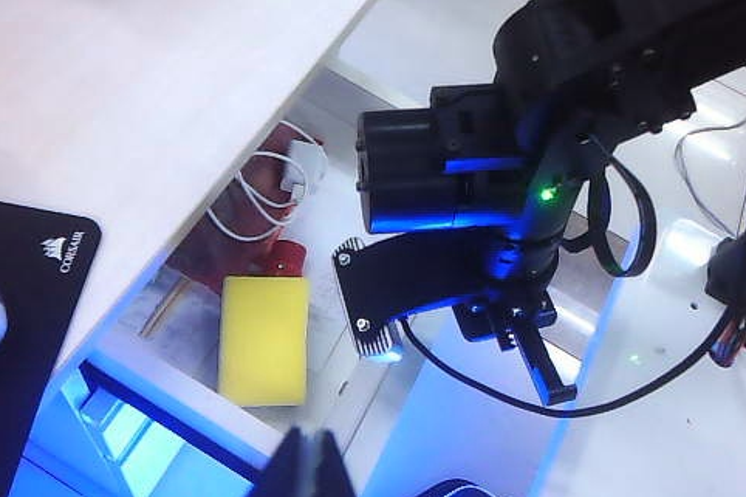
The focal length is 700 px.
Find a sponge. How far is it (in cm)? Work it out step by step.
Position in the image: (263, 308)
Edge pixels: (261, 404), (266, 277)
Size in pixels = √((266 - 261)² + (404 - 277)²) = 127 px
Actual size ≈ 10.0 cm
Depth = focal length · actual size / size in pixels = 700 · 10.0 / 127 = 55.1 cm
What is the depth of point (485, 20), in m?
1.748
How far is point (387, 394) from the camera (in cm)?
48.4
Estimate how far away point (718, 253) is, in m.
0.539
